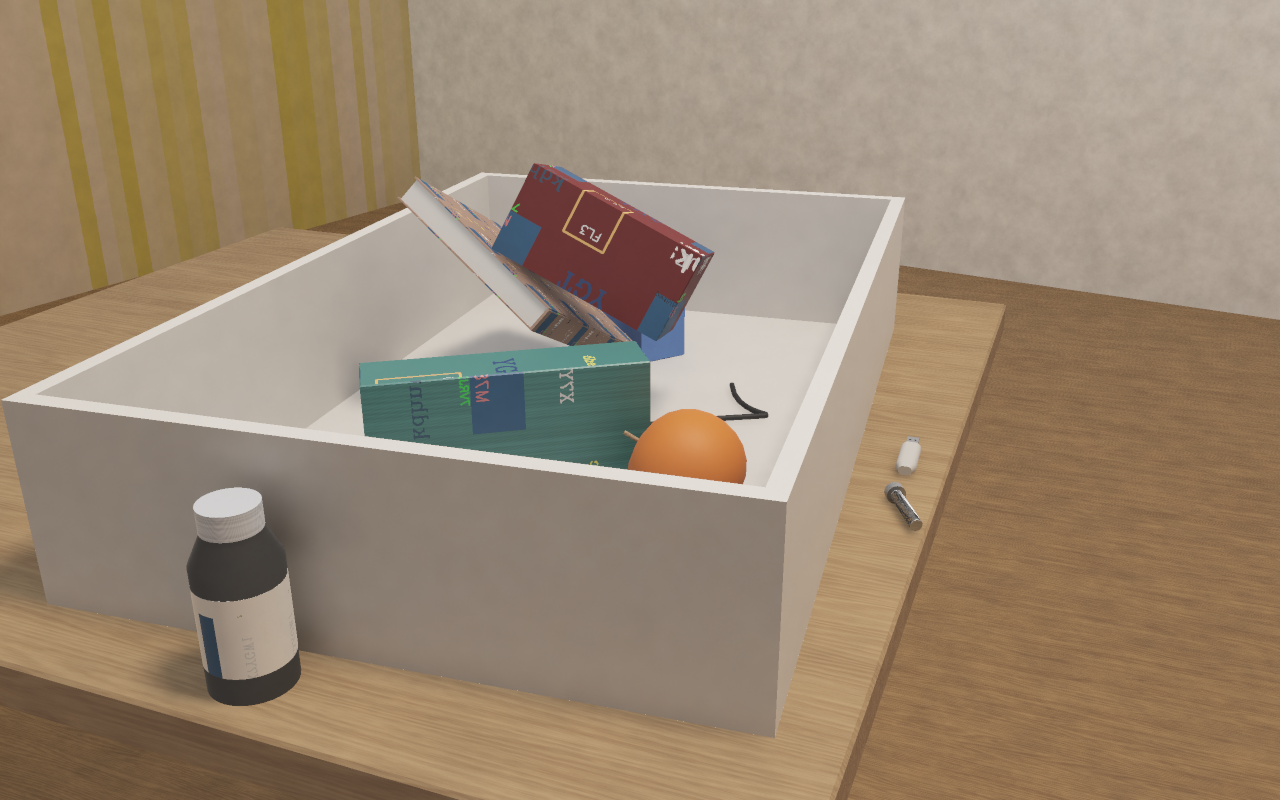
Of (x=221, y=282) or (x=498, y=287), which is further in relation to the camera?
(x=221, y=282)

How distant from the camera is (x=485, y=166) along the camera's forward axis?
4451mm

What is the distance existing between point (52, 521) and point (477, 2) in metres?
3.926

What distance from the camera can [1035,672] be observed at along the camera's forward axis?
170.1cm

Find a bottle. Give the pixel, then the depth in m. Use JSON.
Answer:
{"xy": [242, 600], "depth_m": 0.530}

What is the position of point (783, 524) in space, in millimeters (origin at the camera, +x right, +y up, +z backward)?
(60, -52, -487)

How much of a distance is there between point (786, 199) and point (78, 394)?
24.41 inches

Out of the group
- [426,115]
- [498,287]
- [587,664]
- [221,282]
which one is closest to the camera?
[587,664]

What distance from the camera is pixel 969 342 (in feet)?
3.358

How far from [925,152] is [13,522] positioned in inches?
126.52

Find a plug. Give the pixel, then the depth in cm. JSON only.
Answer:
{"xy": [908, 456], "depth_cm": 78.2}

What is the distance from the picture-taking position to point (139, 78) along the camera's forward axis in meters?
3.484

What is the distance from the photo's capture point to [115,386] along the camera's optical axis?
0.650m

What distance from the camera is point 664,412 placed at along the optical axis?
0.871 meters

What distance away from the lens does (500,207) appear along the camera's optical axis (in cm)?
111.5

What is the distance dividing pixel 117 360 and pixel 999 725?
1308 mm

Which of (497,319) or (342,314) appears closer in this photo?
(342,314)

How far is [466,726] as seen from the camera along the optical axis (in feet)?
1.759

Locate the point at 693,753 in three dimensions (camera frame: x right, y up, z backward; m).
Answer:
(0.024, -0.157, -0.518)
